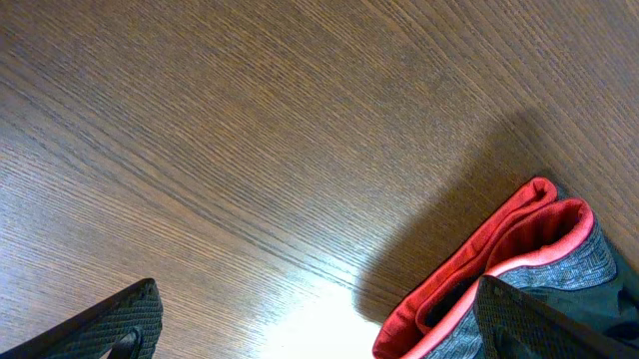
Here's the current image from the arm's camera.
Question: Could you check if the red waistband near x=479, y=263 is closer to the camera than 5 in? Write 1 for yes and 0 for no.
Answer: 0

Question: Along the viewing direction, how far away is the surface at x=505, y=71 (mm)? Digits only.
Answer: 209

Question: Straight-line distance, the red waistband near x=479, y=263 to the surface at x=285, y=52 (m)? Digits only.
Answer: 0.201

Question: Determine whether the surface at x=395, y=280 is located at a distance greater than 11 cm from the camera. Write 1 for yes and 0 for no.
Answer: 1

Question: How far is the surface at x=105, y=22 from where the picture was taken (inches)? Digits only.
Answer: 6.3

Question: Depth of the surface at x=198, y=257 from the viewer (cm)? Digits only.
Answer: 21.6

